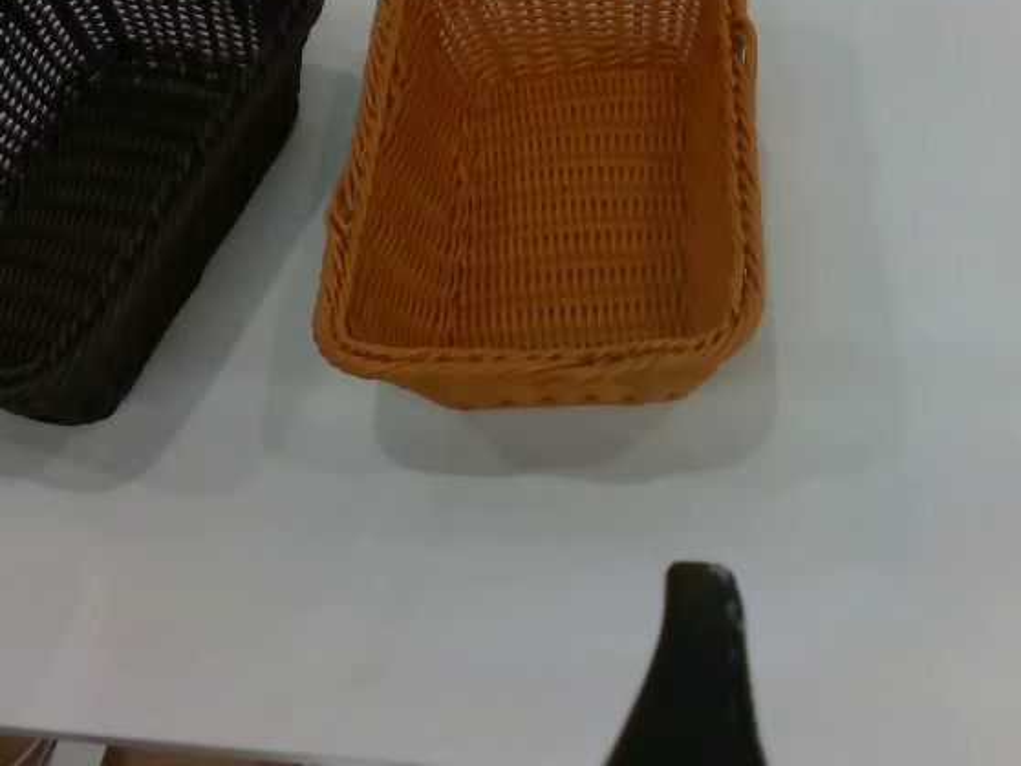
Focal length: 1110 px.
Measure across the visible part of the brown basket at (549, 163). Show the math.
Physical size ≈ 18.7 cm
Edges: (349, 161), (756, 151)
Size in the image = sqrt((756 - 349)^2 + (161 - 151)^2) = 407 px
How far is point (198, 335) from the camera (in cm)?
58.4
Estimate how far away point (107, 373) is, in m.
0.54
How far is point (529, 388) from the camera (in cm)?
48.4
